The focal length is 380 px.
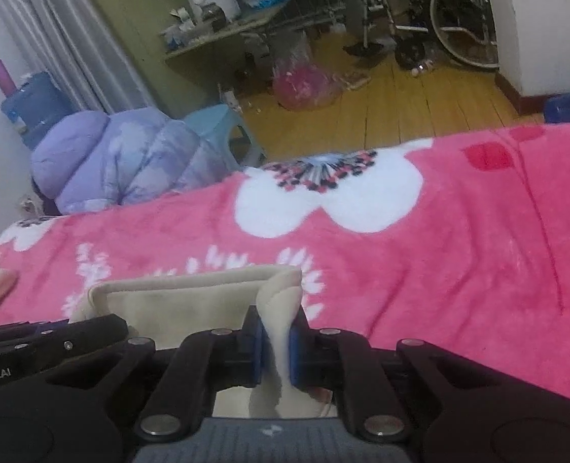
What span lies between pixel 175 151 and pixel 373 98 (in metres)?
1.014

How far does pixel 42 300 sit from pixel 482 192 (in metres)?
0.532

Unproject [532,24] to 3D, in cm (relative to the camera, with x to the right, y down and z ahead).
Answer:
(81.9, -67.4, 90.3)

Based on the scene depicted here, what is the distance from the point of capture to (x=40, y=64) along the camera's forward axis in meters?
1.225

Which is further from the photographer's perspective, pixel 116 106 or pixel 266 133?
pixel 266 133

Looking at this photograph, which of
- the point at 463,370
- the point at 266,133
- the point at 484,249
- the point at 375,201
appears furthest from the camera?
the point at 266,133

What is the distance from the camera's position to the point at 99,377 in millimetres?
70

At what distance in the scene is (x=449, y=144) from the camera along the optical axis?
35.2cm

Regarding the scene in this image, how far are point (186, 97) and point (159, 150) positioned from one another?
1.074 m

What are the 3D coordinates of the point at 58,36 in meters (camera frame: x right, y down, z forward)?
(-0.875, -0.764, 1.137)

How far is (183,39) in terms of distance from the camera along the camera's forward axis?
1.630 meters

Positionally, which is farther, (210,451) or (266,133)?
(266,133)

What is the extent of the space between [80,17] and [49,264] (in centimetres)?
118.9

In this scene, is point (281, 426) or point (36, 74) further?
point (36, 74)

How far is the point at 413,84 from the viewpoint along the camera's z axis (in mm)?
1554

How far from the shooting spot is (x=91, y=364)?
0.071 m

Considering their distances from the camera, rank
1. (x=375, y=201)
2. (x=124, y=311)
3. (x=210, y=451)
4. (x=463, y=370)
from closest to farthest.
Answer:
1. (x=210, y=451)
2. (x=463, y=370)
3. (x=124, y=311)
4. (x=375, y=201)

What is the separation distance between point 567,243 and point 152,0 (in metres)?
2.035

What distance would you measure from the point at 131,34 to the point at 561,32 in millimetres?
1725

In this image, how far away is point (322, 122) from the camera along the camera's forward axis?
1574mm

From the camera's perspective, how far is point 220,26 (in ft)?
5.368

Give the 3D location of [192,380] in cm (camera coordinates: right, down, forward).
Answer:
(-1.8, 2.9, 6.8)

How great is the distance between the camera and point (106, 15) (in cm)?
122.7
